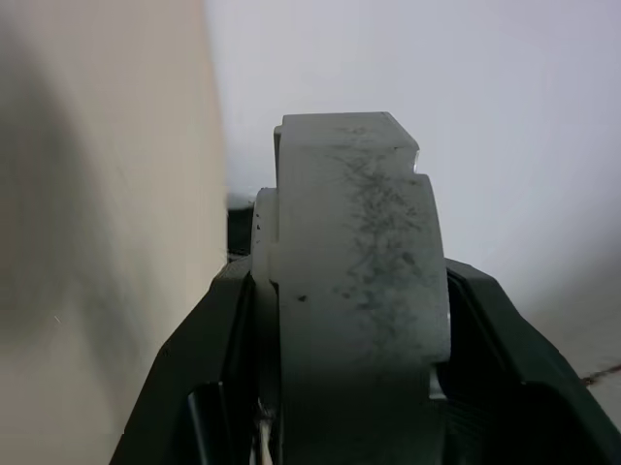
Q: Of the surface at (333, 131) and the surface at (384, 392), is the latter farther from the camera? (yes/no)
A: no
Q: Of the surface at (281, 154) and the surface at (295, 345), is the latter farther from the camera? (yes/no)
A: no
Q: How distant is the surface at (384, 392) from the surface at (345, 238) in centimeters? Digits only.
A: 3
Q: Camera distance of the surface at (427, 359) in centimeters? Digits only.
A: 6
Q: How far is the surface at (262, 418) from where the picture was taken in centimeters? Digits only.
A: 7
